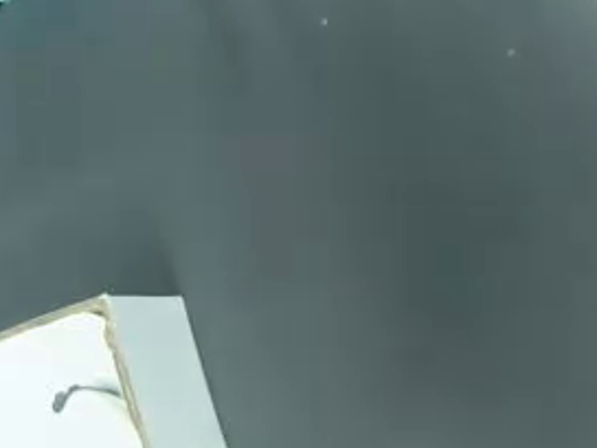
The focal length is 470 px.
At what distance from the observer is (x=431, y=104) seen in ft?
1.042

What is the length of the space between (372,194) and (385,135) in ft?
0.146

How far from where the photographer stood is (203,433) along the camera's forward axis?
10.74 inches

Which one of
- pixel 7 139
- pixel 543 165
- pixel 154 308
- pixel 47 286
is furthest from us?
pixel 7 139

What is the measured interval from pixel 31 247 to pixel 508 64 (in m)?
0.408

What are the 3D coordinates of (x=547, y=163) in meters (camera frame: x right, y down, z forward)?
(0.176, -0.051, 0.298)

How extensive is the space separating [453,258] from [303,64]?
0.178 metres

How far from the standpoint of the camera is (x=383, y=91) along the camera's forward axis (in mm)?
324

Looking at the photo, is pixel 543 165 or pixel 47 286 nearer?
pixel 543 165

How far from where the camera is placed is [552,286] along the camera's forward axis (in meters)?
0.284

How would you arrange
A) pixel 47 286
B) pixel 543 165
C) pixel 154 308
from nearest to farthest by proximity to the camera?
pixel 154 308 → pixel 543 165 → pixel 47 286

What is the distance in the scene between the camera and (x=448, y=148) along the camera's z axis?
1.019 ft

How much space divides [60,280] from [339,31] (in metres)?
0.292

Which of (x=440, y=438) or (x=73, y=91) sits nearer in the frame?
(x=440, y=438)

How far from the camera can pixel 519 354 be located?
28.0 centimetres

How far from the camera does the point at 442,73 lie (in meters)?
0.320

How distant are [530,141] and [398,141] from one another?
0.097 metres

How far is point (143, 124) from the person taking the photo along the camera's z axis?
1.150 feet

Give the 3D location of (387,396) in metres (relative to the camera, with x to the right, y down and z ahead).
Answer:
(0.059, 0.114, 0.289)

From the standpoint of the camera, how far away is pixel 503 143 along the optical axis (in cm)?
30.5

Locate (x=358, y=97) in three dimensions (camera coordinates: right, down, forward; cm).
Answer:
(4.2, -9.3, 32.6)

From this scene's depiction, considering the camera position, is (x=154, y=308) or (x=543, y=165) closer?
(x=154, y=308)
